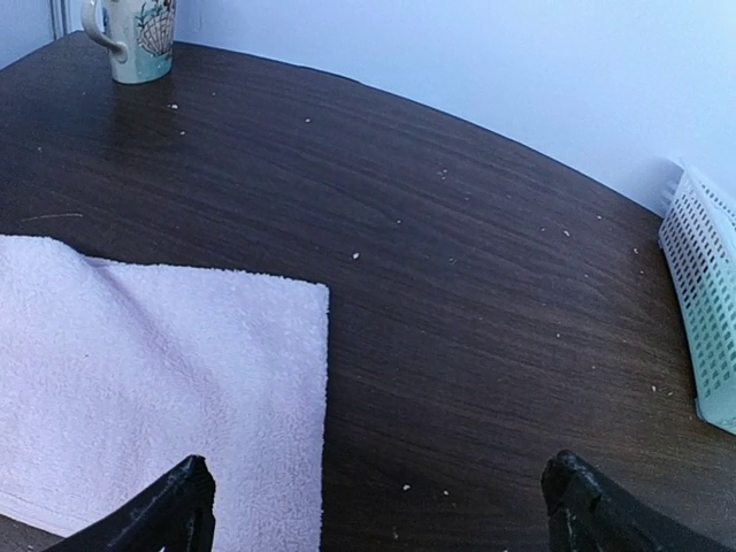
On which side of the mug, right or left as the camera sees it, should a brace go so it doesn't tip when the gripper pulls it sideways?
a. left b. right
b. right
The mug would end up on which side, right or left, if the picture were turned through 180°?
a. right b. left
a. right
If a curtain were drawn across the photo starting from the left edge, would the white basket located at (x=696, y=230) be hidden before the centre is?
a. no b. yes
a. no
